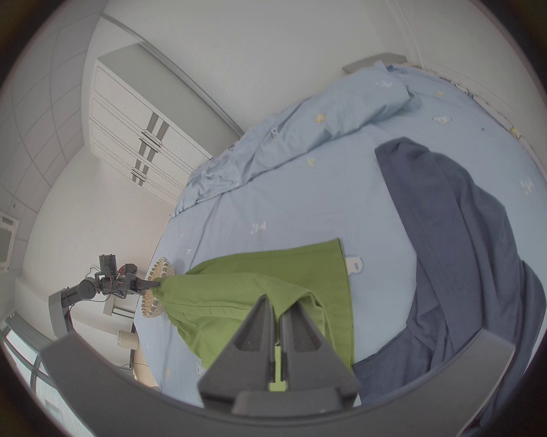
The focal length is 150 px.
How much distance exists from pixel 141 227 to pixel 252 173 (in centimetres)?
280.1

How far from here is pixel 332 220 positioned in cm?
26.2

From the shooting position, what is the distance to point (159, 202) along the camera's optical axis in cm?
205.7

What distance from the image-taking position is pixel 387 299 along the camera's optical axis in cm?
14.9

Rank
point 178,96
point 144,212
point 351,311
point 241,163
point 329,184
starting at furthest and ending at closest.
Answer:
point 144,212, point 178,96, point 241,163, point 329,184, point 351,311

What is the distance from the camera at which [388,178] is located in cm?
21.8

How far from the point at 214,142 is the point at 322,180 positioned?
4.131 feet

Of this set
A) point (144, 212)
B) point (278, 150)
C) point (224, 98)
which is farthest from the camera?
point (144, 212)

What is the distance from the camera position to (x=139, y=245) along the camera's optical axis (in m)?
2.184

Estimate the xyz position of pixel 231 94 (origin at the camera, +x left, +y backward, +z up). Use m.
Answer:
(0.390, -1.097, 1.170)

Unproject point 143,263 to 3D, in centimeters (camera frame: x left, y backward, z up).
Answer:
(275.6, -245.3, -95.4)

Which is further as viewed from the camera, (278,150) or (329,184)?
(278,150)

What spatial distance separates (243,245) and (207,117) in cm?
142.7

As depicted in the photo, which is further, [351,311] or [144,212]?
[144,212]

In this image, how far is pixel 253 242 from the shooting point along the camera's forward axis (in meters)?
0.360

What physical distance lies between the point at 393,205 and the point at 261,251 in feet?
0.890

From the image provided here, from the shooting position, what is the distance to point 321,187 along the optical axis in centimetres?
31.7

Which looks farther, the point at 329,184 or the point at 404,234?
the point at 329,184

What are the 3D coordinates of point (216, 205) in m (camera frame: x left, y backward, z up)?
(0.245, -0.615, 0.060)

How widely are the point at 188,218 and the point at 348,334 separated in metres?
0.914

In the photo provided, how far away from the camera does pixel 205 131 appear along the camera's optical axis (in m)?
1.150

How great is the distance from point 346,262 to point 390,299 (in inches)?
3.32

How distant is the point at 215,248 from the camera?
1.487 feet
